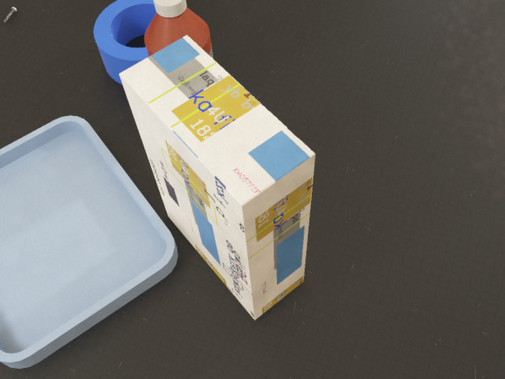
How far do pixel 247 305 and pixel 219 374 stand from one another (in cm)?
6.5

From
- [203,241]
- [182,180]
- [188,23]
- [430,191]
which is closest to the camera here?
[182,180]

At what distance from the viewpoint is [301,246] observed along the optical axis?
0.470 m

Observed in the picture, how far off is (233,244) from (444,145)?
1.035 ft

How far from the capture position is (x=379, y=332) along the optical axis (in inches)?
20.30

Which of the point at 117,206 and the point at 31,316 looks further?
the point at 117,206

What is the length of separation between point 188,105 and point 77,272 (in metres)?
0.254

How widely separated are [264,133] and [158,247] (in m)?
0.240

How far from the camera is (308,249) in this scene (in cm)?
56.3

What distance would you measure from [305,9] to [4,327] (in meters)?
0.525

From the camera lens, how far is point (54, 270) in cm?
55.8

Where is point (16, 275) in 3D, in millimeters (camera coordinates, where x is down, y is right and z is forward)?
(85, -233, 557)

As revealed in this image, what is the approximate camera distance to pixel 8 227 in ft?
1.925

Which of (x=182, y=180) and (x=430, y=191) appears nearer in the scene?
(x=182, y=180)

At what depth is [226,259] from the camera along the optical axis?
47.1 cm

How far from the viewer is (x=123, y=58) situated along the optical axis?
2.117 feet

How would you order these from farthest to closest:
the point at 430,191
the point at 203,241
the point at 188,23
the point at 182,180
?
the point at 430,191 → the point at 188,23 → the point at 203,241 → the point at 182,180

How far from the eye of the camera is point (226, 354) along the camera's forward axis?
0.511 metres

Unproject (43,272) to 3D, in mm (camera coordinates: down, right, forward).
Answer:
(82, -207, 558)

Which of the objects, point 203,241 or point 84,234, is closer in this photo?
point 203,241

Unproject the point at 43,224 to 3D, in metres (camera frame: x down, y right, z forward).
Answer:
(0.037, -0.217, 0.586)

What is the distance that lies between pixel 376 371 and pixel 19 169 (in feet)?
1.413

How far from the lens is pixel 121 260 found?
56.1cm
